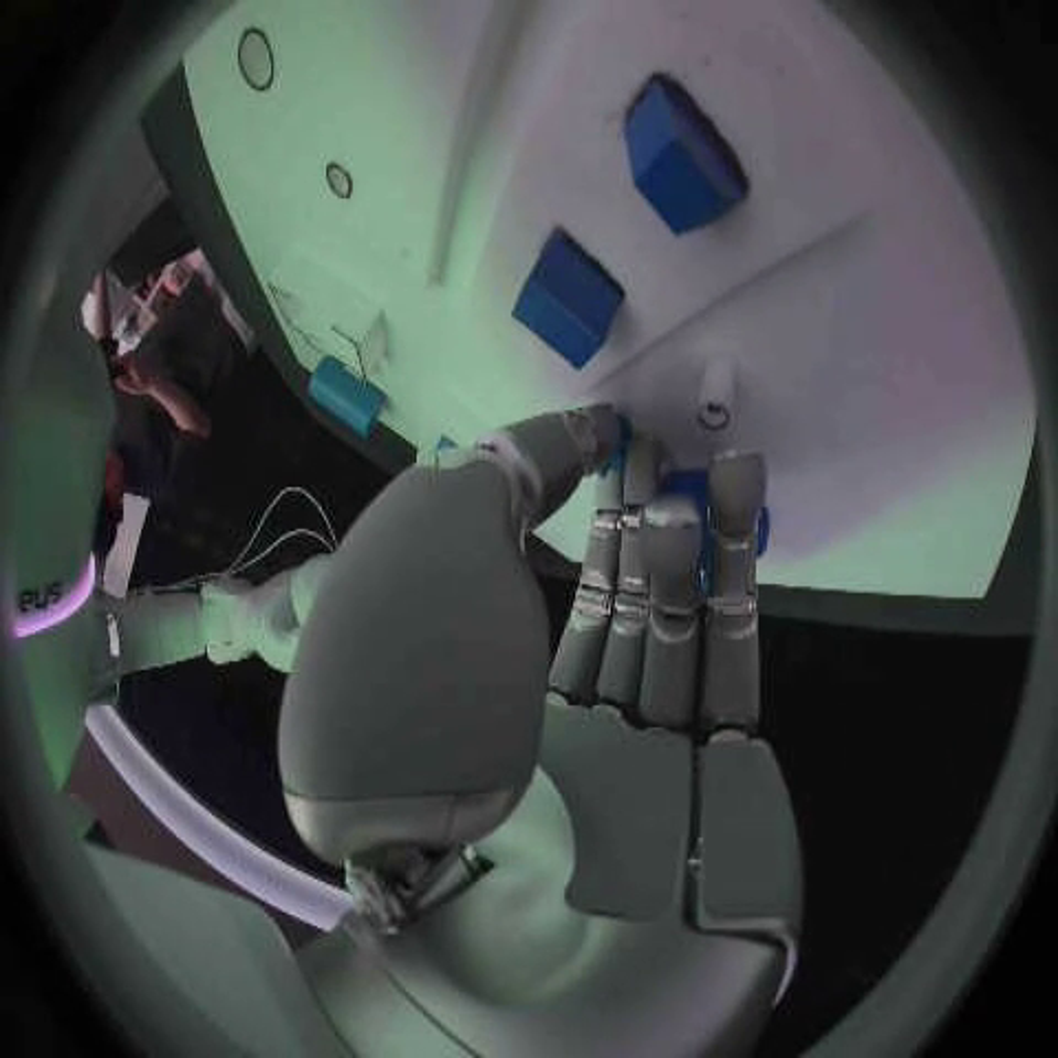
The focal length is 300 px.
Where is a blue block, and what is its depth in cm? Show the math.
Pixel: (567, 298)
Edges: (533, 269), (608, 332)
Size in the image = √((608 − 533)² + (332 − 269)²) = 98 px
True size ≈ 2.0 cm
Depth = focal length × true size / size in the image = 300 × 2.0 / 98 = 6.1 cm
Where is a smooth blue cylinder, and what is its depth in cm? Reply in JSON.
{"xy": [351, 397], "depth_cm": 19.2}
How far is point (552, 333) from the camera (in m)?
0.065
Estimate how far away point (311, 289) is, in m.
0.108
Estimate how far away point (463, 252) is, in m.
0.079
